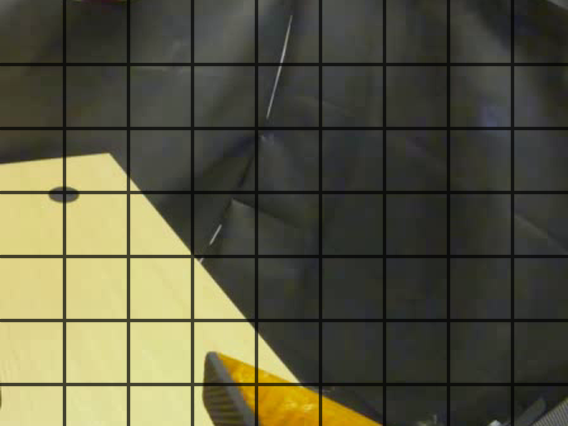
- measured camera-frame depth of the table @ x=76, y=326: 16.5 inches
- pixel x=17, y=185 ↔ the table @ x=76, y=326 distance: 14.4 inches
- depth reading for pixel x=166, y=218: 38.5 inches
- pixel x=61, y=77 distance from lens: 24.7 inches
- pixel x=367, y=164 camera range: 33.7 inches
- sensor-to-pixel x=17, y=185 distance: 23.8 inches
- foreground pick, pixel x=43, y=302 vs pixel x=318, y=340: pixel x=43, y=302
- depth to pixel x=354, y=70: 31.2 inches
